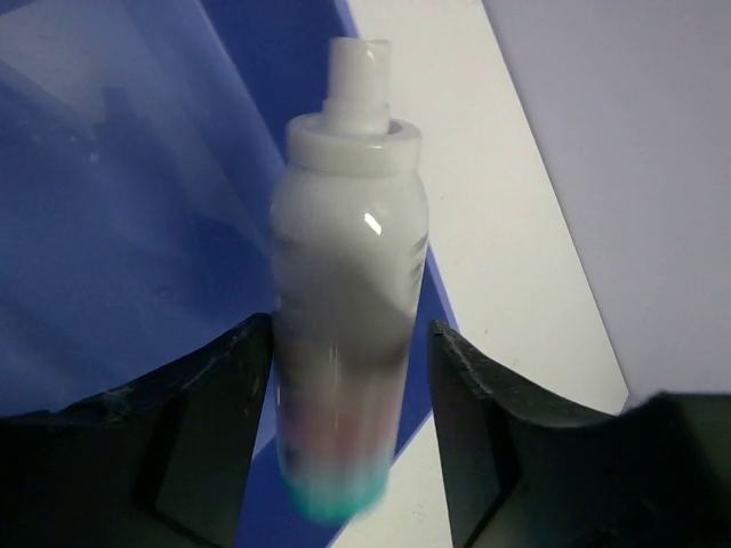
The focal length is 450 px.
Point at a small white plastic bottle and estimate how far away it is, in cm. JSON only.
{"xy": [348, 210], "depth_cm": 10.9}
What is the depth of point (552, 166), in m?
0.39
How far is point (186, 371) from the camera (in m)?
0.10
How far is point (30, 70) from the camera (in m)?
0.14
